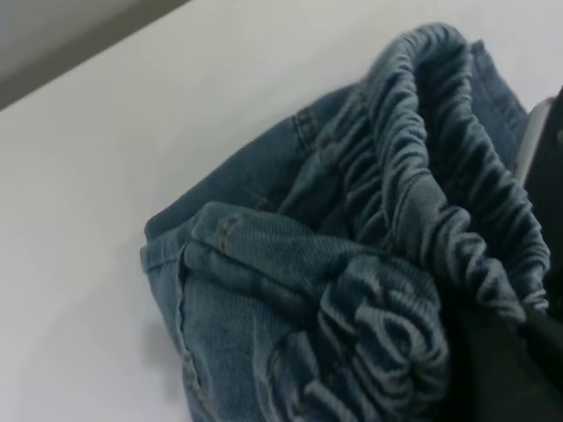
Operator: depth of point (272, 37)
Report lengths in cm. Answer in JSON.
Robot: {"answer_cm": 38.2}
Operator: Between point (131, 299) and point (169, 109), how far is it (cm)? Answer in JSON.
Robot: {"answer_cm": 12.9}
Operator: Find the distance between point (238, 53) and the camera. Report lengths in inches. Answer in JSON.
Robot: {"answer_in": 14.8}
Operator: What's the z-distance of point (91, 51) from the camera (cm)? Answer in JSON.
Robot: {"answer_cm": 36.9}
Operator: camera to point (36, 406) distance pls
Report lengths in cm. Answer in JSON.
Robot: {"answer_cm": 32.9}
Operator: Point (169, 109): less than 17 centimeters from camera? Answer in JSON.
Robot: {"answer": false}
